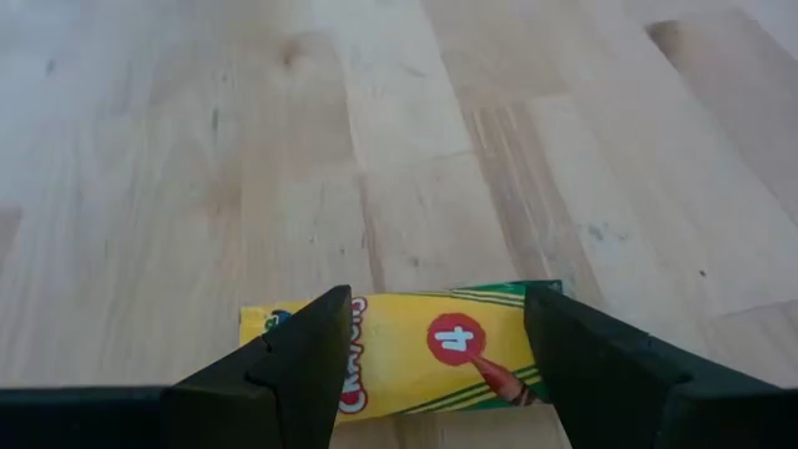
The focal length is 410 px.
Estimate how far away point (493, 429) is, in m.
0.110
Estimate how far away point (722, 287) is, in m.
0.123
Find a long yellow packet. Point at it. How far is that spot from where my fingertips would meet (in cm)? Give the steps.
Where the fingertips would meet: at (439, 299), depth ≈ 11.0 cm
Long yellow packet: at (442, 359), depth ≈ 10.3 cm
Ahead = object depth − fingertip depth = 10.3 − 11.0 = -0.7 cm
Right of the fingertips ≈ 0.0 cm
Down from the fingertips ≈ 1.4 cm
Total distance = √(ahead² + right² + down²) = √((-0.7)² + 0.0² + 1.4²) = 1.6 cm
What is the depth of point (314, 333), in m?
0.076
